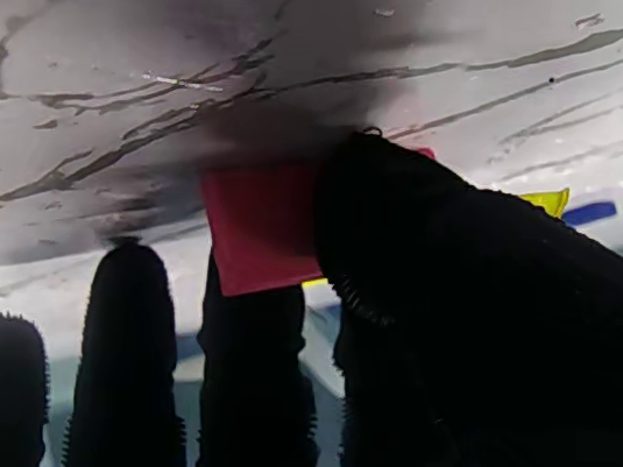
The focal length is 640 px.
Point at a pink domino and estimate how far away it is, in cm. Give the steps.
Position in the image: (260, 227)
Endpoints: (256, 168), (269, 290)
Span in the image = √((269 − 256)² + (290 − 168)²) = 123 px
Physical span ≈ 1.8 cm
Depth = focal length × physical span ÷ span in the image = 640 × 1.8 ÷ 123 = 9.4 cm
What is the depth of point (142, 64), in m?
0.064
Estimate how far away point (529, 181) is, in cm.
14.7
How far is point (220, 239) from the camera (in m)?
0.092
